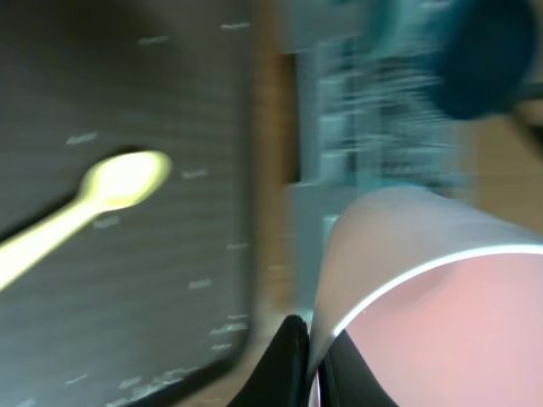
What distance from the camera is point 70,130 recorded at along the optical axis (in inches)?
9.95

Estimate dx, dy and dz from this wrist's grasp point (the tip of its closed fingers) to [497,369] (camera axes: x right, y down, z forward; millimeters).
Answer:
(62, 18, 13)

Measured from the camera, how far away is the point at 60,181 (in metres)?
0.249

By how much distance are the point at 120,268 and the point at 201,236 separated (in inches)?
3.05

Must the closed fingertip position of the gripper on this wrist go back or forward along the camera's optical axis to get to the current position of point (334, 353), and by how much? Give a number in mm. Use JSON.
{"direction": "back", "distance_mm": 25}

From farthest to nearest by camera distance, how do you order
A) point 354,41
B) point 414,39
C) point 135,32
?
point 414,39 → point 354,41 → point 135,32

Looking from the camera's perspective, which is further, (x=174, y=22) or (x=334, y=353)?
(x=174, y=22)

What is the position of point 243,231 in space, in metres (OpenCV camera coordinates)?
(-0.027, 0.028, 0.379)

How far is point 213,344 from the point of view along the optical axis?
1.155ft

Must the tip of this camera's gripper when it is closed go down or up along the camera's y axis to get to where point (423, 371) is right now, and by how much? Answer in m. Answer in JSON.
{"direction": "down", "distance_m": 0.024}

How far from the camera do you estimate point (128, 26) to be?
0.281 m

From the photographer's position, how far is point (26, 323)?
0.235m

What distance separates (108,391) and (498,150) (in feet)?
2.893

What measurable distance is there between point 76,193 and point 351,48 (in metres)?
0.290

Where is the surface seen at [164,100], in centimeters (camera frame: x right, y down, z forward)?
(-8.5, -8.4, 30.5)

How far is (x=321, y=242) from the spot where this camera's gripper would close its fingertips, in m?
0.323

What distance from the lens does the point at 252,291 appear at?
391 mm

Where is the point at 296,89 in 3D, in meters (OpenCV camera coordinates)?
(0.031, -0.132, 0.426)

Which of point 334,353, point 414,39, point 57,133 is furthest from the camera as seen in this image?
point 414,39

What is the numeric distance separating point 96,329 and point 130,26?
22.1cm

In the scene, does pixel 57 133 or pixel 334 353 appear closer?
pixel 334 353

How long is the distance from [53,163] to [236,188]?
163 mm

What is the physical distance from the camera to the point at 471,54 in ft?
1.799

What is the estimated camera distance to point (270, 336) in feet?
1.385

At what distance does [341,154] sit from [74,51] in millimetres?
256

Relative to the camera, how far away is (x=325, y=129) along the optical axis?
15.83 inches

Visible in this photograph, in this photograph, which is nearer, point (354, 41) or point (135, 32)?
point (135, 32)
